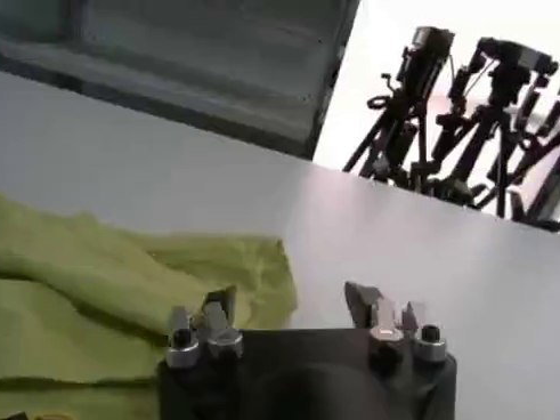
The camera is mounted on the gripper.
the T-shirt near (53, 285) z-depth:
9.1 inches.
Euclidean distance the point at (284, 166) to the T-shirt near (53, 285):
13.8 inches.
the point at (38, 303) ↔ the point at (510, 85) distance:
49.1 inches.
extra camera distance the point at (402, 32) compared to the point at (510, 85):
12.2 inches.
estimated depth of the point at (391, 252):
15.1 inches.
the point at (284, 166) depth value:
20.9 inches.
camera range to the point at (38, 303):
8.5 inches.
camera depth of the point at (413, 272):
14.1 inches.
